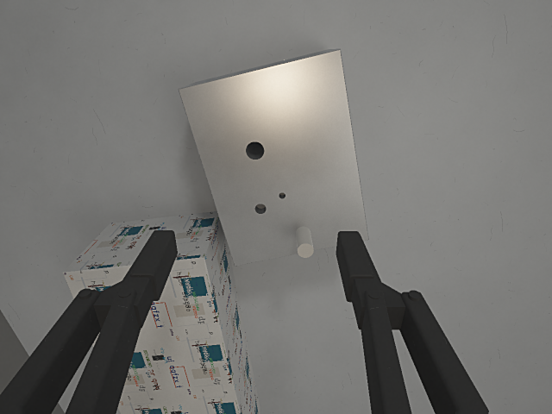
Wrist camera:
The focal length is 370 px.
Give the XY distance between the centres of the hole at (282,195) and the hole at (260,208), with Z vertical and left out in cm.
1.8
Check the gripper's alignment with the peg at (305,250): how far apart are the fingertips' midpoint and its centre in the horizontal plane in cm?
4.3
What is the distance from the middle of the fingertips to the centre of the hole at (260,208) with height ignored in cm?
1.4
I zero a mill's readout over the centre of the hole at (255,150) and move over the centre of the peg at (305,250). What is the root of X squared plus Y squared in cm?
6.8
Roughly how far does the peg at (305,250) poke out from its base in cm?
2.5
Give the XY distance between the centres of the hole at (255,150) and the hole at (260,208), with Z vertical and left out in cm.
4.1
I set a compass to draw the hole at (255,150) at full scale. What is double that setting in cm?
1.2
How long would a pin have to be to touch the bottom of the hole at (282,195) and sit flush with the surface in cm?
0.7
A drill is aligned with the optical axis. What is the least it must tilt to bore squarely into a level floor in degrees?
23
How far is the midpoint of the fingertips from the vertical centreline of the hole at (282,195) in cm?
1.4
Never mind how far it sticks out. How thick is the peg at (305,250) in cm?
1.1
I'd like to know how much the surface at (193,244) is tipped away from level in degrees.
90
